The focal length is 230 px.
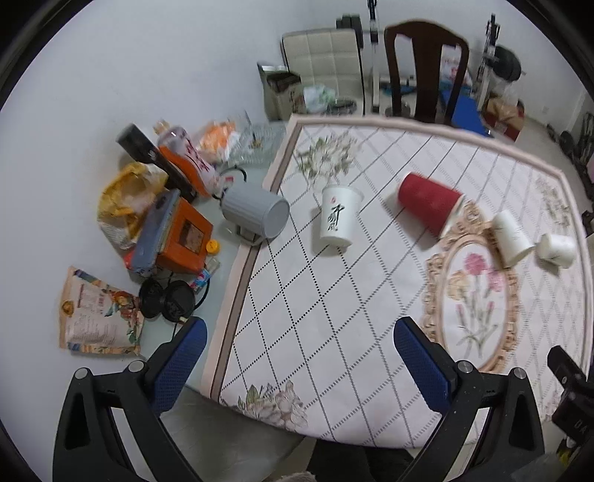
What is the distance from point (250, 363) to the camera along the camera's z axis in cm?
35.3

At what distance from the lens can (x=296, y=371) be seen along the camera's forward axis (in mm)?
332

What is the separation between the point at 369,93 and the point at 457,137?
172.7cm

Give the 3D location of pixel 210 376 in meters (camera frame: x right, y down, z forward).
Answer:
(-0.163, 0.232, 0.356)

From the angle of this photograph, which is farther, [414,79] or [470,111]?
[414,79]

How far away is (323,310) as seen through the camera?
363mm

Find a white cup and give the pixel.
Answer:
(511, 237)

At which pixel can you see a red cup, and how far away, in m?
(429,201), 0.319 m

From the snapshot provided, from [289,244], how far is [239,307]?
0.15 metres

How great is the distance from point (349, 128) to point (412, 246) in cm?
34.4

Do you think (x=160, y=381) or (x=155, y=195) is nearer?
(x=160, y=381)

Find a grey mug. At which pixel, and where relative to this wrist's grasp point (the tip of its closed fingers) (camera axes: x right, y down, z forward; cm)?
(255,210), offset (-7.1, -10.3, 24.4)

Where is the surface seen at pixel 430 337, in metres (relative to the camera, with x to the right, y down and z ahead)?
(0.210, 0.137, 0.302)

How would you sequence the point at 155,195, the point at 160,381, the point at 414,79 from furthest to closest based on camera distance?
the point at 414,79
the point at 155,195
the point at 160,381

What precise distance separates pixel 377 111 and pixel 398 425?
6.525ft

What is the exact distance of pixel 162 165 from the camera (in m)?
0.40

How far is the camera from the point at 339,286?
372 millimetres

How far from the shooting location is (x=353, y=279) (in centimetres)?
37.1

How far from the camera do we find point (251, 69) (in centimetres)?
72.5

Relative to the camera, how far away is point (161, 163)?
0.40 metres
